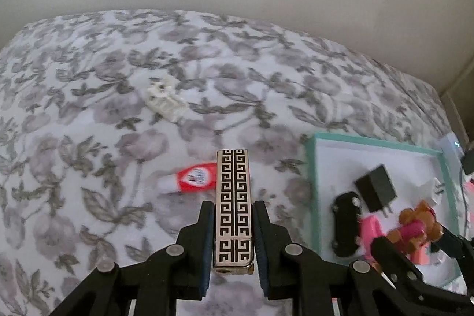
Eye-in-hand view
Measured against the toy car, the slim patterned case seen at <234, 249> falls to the left in the image.
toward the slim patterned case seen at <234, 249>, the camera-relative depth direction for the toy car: closer
